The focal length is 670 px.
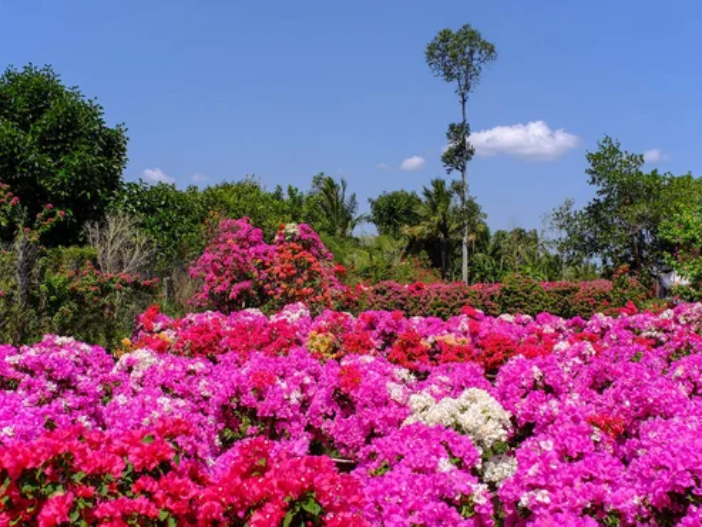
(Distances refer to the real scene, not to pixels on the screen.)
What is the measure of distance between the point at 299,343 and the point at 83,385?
8.26 feet

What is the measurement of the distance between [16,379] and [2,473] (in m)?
2.34

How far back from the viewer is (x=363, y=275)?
68.4 feet

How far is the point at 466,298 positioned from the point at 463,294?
0.33 ft

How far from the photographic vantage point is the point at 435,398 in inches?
180

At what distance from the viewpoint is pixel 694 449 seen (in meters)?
2.88

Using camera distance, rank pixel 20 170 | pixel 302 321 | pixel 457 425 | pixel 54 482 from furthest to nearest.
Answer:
pixel 20 170 > pixel 302 321 > pixel 457 425 > pixel 54 482

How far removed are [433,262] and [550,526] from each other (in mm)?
30949

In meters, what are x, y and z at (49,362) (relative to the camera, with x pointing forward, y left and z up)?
(4.48, 2.04, -0.67)

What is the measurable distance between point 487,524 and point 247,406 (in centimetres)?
176

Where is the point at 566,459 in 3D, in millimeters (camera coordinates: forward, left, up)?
(3369, -1073, -978)

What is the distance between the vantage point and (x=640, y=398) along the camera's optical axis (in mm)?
4016

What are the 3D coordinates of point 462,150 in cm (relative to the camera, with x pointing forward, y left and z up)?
(2737, -452, 461)

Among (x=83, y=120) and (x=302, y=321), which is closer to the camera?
(x=302, y=321)

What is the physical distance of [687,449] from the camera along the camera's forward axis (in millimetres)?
2898

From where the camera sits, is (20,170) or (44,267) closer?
(44,267)

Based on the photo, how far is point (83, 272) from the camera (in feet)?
35.9

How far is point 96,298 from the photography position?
10668 millimetres

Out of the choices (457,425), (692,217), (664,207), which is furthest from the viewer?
(664,207)

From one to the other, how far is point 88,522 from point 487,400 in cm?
248

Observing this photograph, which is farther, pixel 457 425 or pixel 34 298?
pixel 34 298

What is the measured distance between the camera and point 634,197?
24.1 meters

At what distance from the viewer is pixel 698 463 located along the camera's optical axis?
9.27ft
